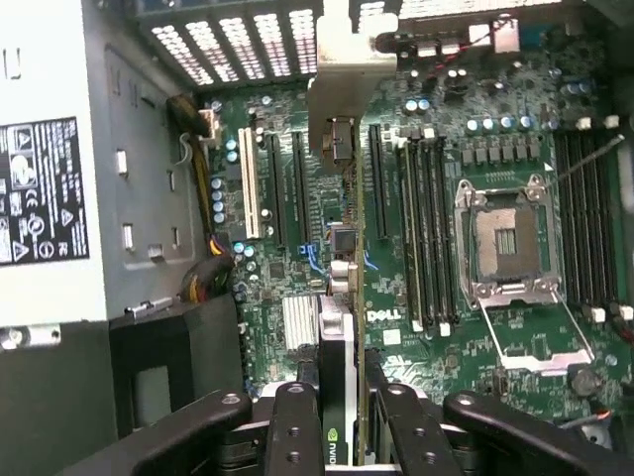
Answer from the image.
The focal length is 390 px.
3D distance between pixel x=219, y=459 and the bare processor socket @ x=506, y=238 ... 27.9 cm.
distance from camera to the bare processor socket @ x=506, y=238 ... 30.5 cm.
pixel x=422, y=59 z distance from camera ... 30.0 cm.
